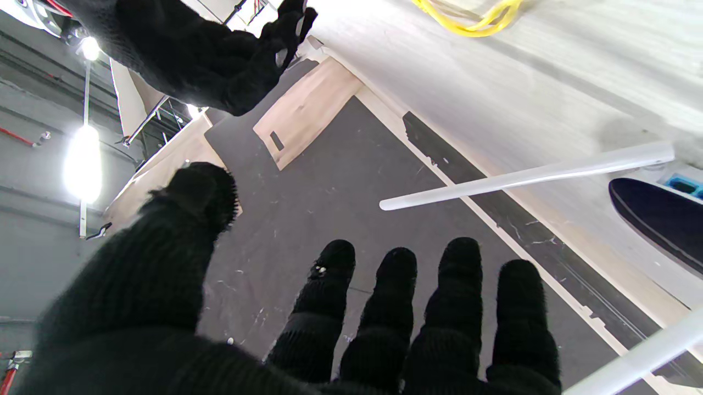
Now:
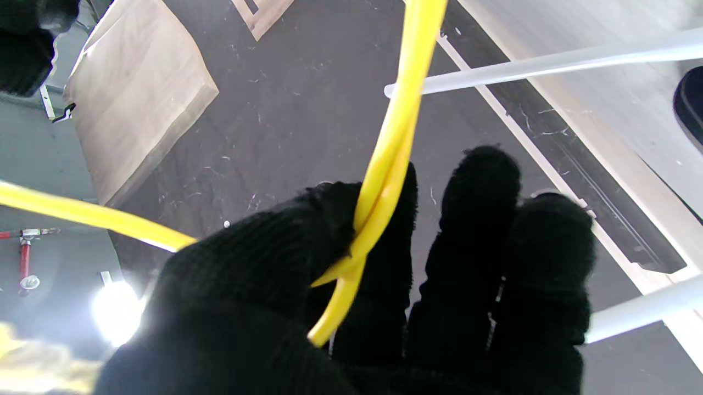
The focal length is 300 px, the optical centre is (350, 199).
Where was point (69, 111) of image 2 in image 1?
[104, 229]
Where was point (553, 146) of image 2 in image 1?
[545, 254]
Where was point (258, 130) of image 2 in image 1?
[273, 244]
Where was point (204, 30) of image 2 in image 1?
[237, 163]
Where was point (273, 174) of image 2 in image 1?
[283, 285]
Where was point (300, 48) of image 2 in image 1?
[315, 176]
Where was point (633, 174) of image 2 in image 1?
[628, 279]
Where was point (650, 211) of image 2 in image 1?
[657, 316]
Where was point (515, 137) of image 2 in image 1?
[509, 247]
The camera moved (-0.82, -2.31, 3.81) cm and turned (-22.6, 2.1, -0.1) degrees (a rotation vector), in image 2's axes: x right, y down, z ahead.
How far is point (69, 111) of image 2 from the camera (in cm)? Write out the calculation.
Match in image 1: (104, 229)
Lens distortion: small
Without the rotation = (104, 229) rotated by (22.6, -2.1, 0.1) degrees = (74, 106)
Shift in x = 74 - 69 = 5 px, too small to triangulate
Estimated depth ≈ 109.9 cm
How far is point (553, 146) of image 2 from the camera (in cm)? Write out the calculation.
Match in image 1: (545, 254)
Lens distortion: small
Without the rotation = (545, 254) rotated by (22.6, -2.1, 0.1) degrees = (531, 135)
Shift in x = 531 - 553 = -22 px
Pixels from centre = 531 - 350 = 181 px
Depth = (focal length × move right - pixels from centre × move ahead) / shift = (300 × (-0.82) - 181 × 3.81) / (-22) = (-246 - 689.61) / (-22) = -935.61 / (-22) = 42.5 cm
